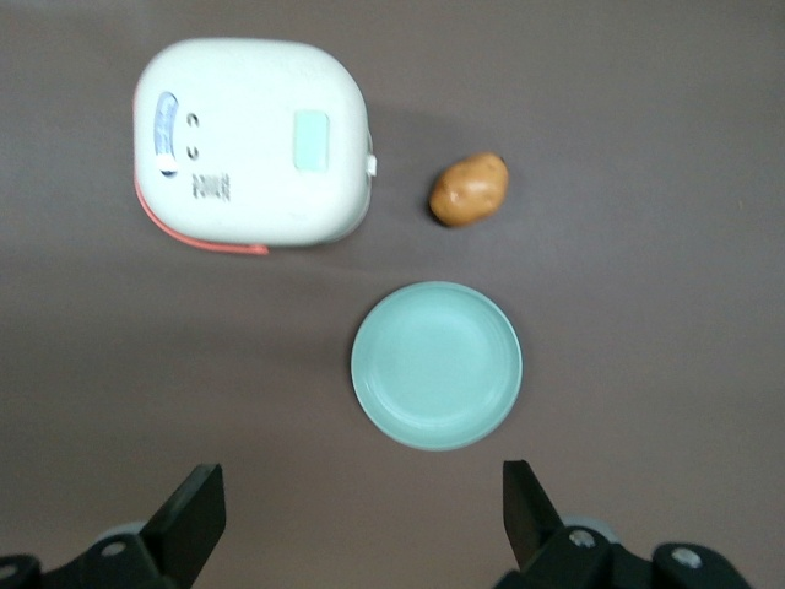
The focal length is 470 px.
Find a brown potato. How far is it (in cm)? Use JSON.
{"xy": [470, 190], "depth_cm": 49.7}
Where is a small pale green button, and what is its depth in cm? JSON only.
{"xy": [312, 123], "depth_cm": 36.4}
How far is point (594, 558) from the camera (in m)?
0.088
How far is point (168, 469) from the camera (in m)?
0.582
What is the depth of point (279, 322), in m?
0.566
